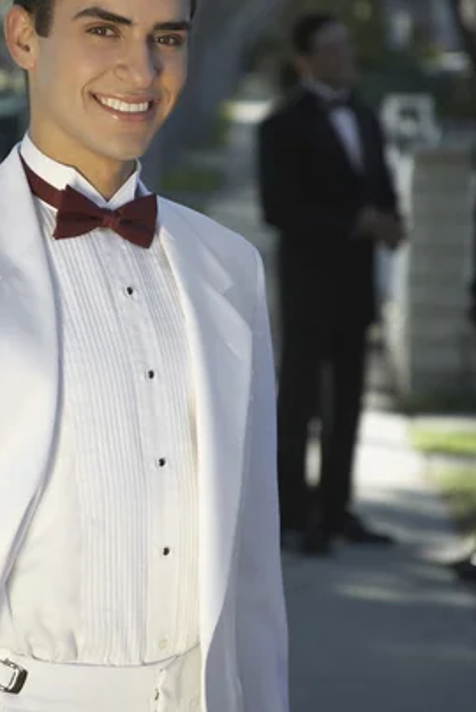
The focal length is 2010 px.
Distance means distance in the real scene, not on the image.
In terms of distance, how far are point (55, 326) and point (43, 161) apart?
0.30 meters

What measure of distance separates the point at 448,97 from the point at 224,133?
470cm

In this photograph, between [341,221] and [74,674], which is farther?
[341,221]

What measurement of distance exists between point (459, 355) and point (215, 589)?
11.4m

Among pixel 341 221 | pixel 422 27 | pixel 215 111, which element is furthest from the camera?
pixel 422 27

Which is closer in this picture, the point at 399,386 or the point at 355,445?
the point at 355,445

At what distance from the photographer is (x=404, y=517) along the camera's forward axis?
10.1 m

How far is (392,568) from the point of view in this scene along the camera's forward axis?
8.86m

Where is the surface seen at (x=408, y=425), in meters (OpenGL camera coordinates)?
(1.11, -0.45, -13.18)

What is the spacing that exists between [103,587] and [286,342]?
6.50m

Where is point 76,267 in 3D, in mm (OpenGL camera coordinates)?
(-233, 128, -2901)

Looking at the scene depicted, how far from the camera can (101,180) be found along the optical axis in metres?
2.96

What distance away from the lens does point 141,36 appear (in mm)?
2838

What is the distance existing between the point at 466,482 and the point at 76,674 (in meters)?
8.31

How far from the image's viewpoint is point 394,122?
23858 millimetres

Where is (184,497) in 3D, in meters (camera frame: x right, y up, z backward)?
(-0.08, -0.20, -2.86)

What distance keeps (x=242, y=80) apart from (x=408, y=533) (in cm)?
6733

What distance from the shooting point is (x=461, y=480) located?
36.0 feet

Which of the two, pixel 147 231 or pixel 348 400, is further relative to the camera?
pixel 348 400

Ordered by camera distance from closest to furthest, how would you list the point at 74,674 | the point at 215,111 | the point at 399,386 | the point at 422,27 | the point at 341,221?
the point at 74,674, the point at 341,221, the point at 399,386, the point at 215,111, the point at 422,27

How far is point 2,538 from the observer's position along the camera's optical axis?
266 cm

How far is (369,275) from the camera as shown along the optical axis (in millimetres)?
9218

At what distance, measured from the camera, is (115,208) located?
2960 mm
